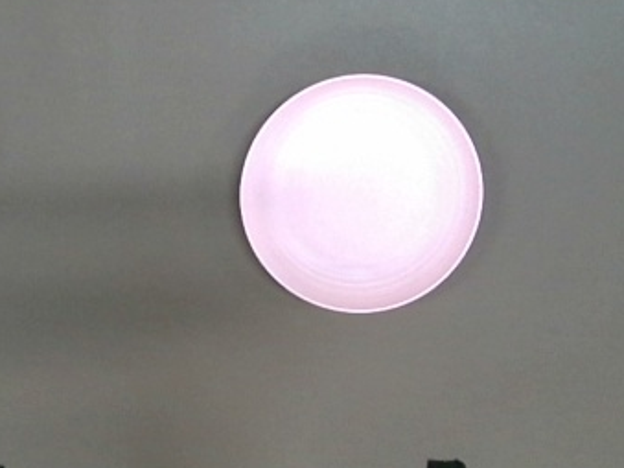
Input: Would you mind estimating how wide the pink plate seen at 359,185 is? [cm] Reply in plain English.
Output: About 19.8 cm.
